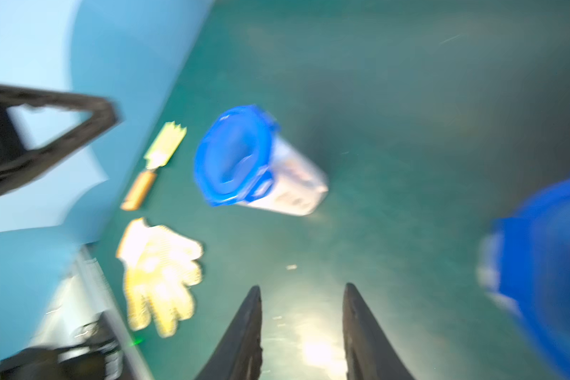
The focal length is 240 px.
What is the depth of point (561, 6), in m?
0.247
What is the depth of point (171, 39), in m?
0.604
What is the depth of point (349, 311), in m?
0.083
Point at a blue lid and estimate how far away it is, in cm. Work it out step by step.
Position in the image: (233, 150)
Opposite edges: (229, 204), (241, 106)
Apparent size = sqrt((241 - 229)^2 + (204 - 106)^2) = 99 px
Real size ≈ 8.5 cm
Depth = focal length * real size / apparent size = 240 * 8.5 / 99 = 20.6 cm
